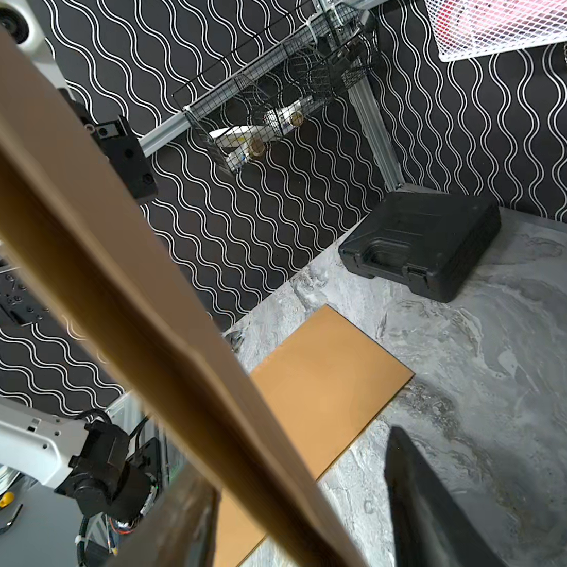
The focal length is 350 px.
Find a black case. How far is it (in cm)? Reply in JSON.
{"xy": [421, 244], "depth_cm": 57.8}
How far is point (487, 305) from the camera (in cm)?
50.6
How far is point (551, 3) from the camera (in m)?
0.290
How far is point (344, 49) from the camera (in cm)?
63.1
